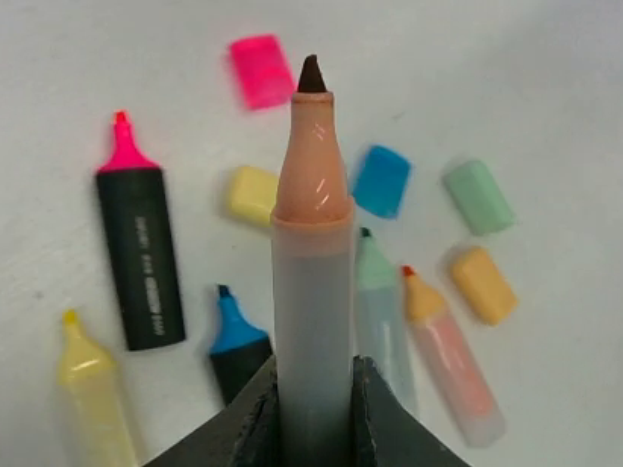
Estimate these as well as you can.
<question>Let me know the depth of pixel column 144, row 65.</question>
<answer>27.4 cm</answer>
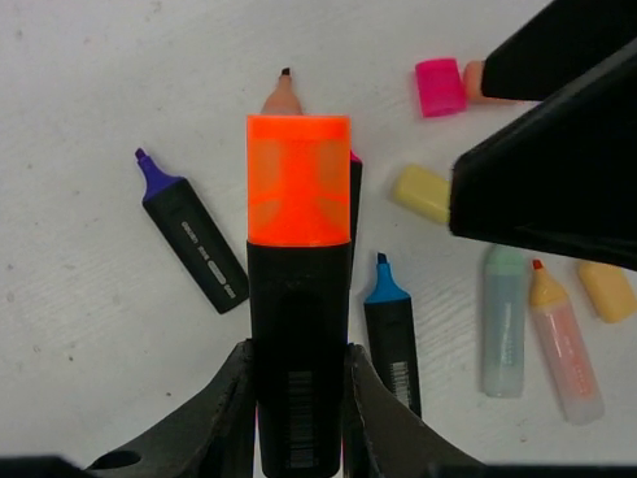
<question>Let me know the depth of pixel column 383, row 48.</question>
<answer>30.6 cm</answer>
